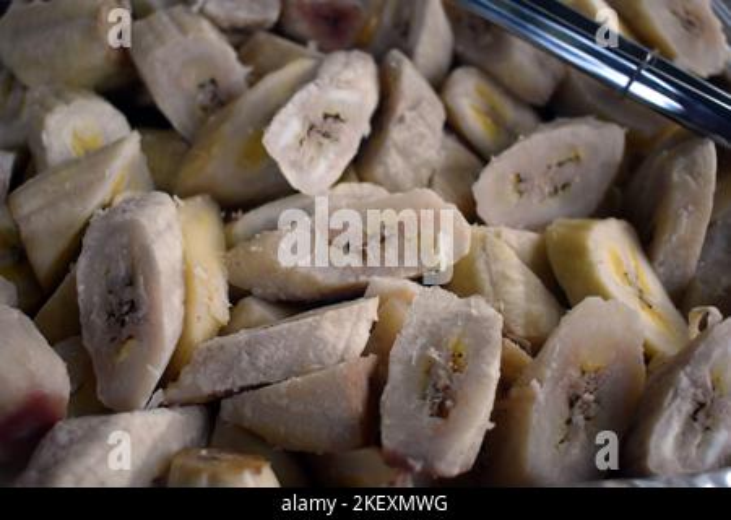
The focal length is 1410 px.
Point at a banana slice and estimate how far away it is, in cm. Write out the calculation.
Location: (132, 296)
Opposite edges: (124, 410), (138, 195)
Apparent size = √((138 − 124)² + (410 − 195)²) = 215 px
Real size ≈ 5.2 cm
Depth = focal length × real size ÷ apparent size = 1410 × 5.2 ÷ 215 = 34.1 cm
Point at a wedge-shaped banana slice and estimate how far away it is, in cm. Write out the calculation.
Location: (353, 254)
Opposite edges: (229, 280), (467, 225)
Apparent size = √((467 − 229)² + (280 − 225)²) = 244 px
Real size ≈ 6.3 cm
Depth = focal length × real size ÷ apparent size = 1410 × 6.3 ÷ 244 = 36.4 cm
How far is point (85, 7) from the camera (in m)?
0.401
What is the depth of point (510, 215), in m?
0.402
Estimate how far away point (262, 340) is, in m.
0.333
